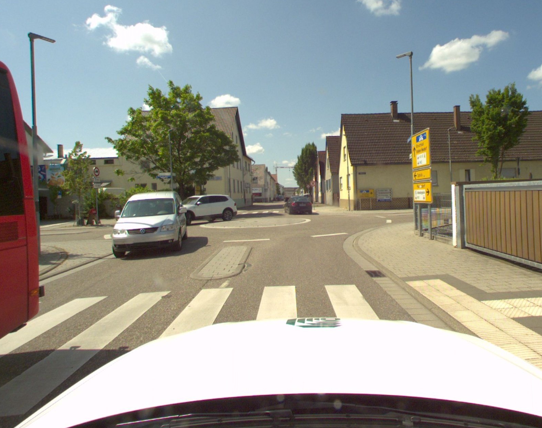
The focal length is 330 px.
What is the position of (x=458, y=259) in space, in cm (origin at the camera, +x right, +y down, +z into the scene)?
(400, 96, 670)

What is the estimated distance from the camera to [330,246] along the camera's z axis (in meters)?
9.50

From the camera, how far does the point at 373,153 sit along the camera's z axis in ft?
89.3

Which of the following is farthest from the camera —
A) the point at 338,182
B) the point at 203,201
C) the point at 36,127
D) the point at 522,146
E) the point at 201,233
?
the point at 338,182

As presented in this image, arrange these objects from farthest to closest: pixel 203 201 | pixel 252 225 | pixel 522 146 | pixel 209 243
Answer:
pixel 522 146 → pixel 203 201 → pixel 252 225 → pixel 209 243

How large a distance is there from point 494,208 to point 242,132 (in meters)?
44.8

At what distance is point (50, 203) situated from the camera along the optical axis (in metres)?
4.01

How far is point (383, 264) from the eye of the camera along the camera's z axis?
6.92 m

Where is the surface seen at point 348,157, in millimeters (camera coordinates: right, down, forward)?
(7075, -5075, 29031)

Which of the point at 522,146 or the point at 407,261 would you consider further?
the point at 522,146

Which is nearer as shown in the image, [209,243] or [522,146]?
[209,243]

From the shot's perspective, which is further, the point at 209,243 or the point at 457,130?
the point at 457,130

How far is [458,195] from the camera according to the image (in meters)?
7.89

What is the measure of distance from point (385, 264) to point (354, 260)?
2.33ft

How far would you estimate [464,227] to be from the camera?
7.88 metres

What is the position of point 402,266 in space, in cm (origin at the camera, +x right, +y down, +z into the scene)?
(268, 103, 649)

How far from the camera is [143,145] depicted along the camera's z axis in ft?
86.2

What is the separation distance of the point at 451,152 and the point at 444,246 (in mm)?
22600

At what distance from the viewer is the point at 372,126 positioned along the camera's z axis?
29229 millimetres

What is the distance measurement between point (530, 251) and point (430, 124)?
27076mm

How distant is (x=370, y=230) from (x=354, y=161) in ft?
49.3

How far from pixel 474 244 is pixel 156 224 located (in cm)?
829

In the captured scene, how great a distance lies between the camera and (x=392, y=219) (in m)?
17.1
